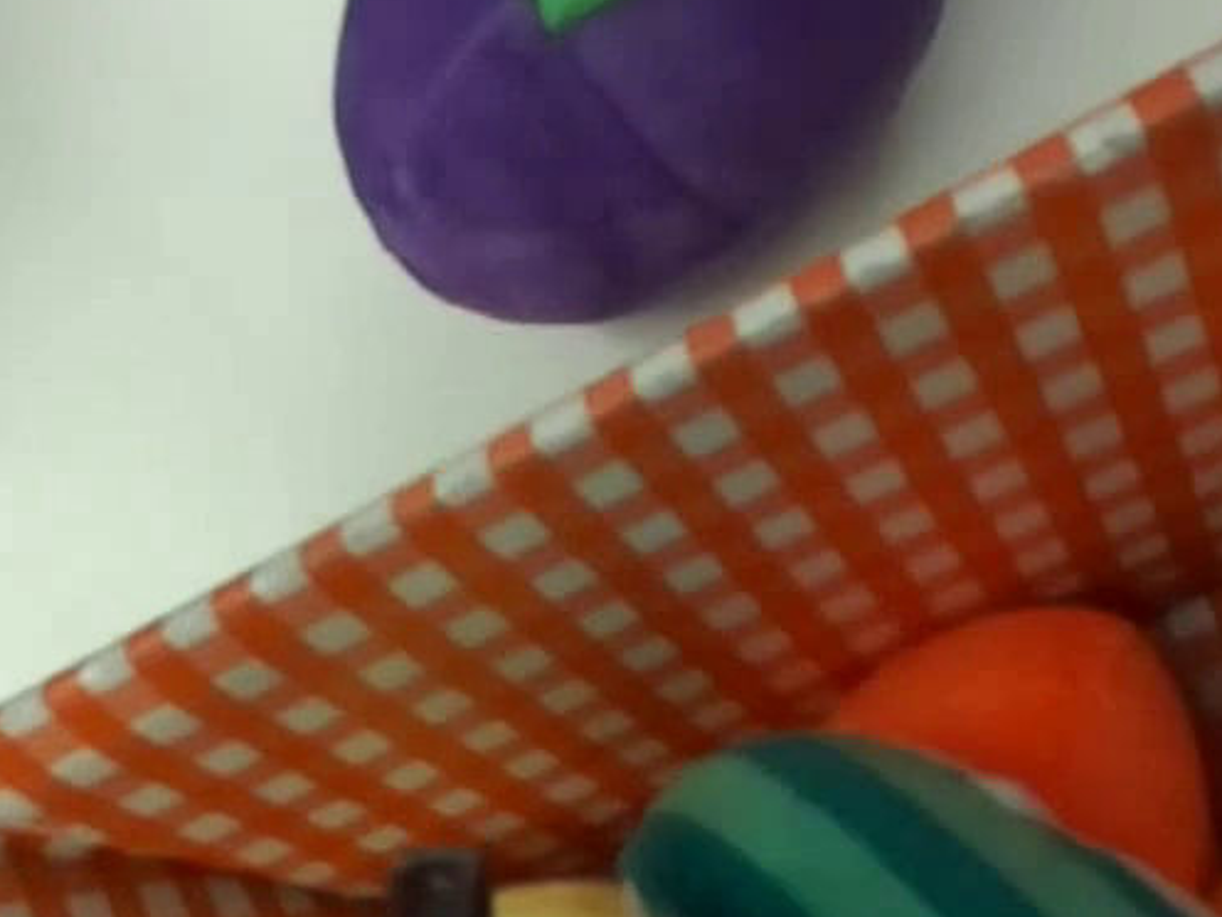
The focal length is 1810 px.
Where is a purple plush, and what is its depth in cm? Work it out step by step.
Pixel: (641, 16)
Endpoints: (338, 61), (917, 61)
Size in pixels = 917 − 338 = 579 px
Actual size ≈ 7.3 cm
Depth = focal length × actual size ÷ size in pixels = 1810 × 7.3 ÷ 579 = 22.8 cm
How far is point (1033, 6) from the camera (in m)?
0.255
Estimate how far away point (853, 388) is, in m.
0.167
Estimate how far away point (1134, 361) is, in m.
0.177
